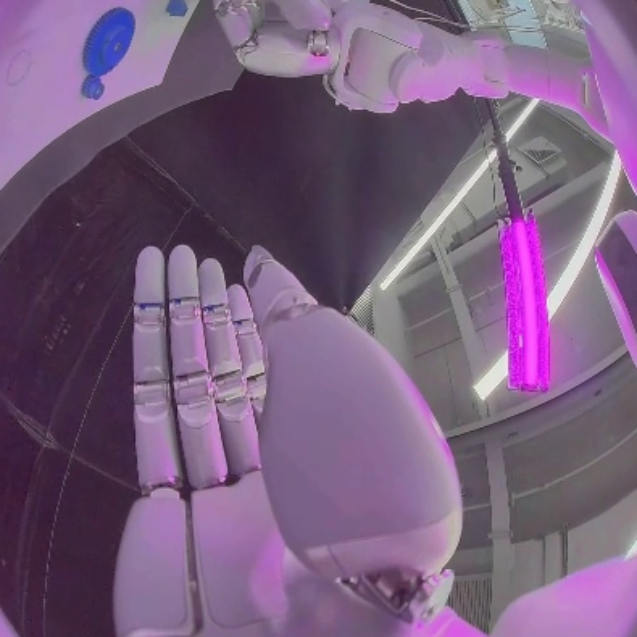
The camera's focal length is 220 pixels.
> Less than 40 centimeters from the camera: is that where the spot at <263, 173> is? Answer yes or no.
no
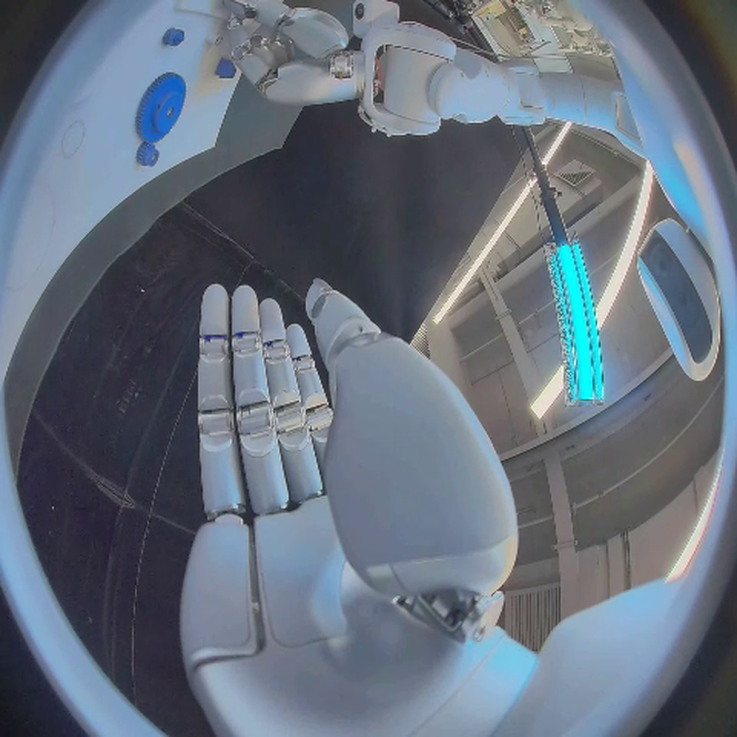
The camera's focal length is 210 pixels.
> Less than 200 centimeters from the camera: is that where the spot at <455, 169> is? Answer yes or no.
yes
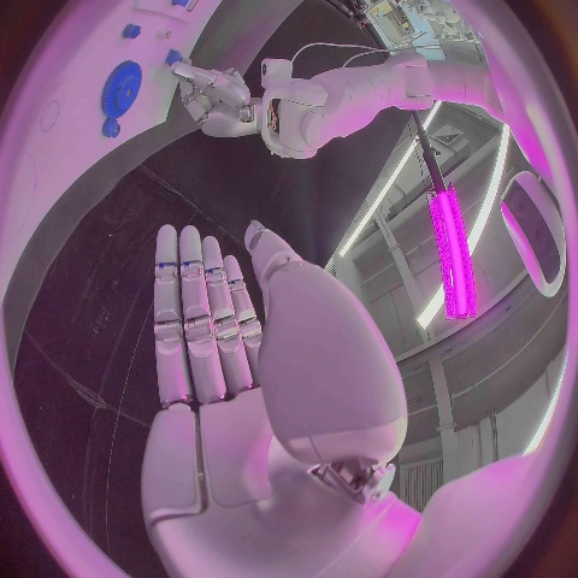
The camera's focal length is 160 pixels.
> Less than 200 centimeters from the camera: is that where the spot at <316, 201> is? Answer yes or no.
yes
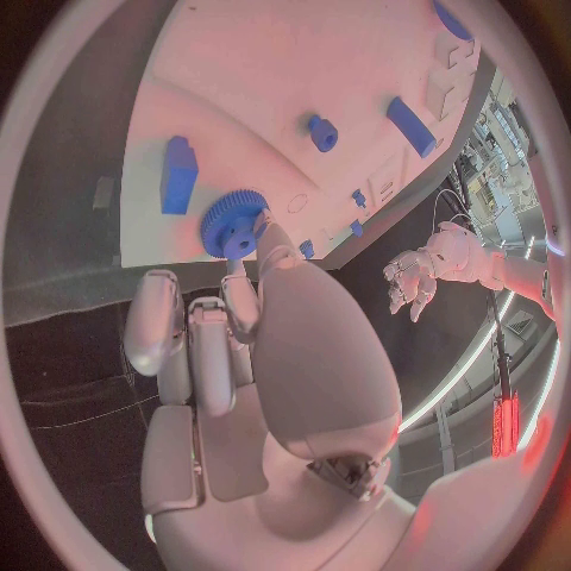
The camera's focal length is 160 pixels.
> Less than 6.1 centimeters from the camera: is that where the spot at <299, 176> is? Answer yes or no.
no
